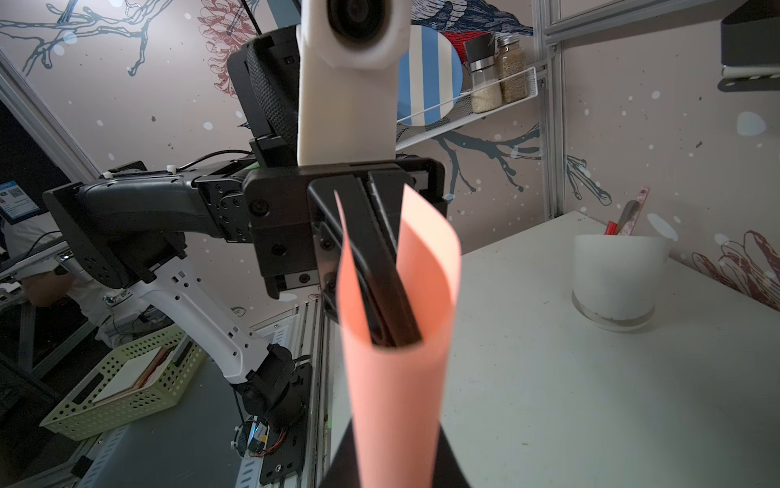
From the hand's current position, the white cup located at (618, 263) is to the right.
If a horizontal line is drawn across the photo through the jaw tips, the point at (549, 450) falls below it.
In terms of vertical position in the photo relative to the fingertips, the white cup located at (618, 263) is further up.
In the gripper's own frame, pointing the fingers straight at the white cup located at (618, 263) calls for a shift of 0.321 metres to the right and 0.112 metres down.
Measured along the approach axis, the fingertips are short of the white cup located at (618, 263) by 0.275 metres.
